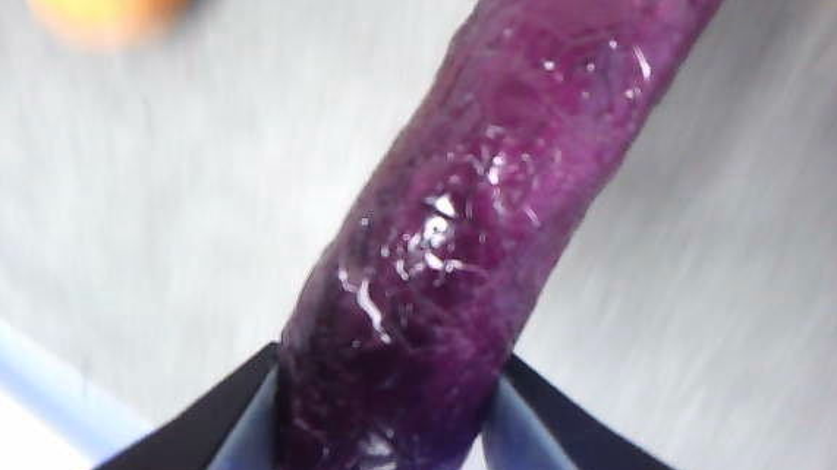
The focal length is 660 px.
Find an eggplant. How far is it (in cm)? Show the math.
Position in the image: (414, 306)
Edges: (410, 120), (581, 219)
Size in the image = √((581 - 410)² + (219 - 120)²) = 198 px
True size ≈ 3.0 cm
Depth = focal length · true size / size in the image = 660 · 3.0 / 198 = 10.0 cm
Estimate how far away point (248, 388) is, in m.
0.10
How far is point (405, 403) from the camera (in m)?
0.10
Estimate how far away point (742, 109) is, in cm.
23.0
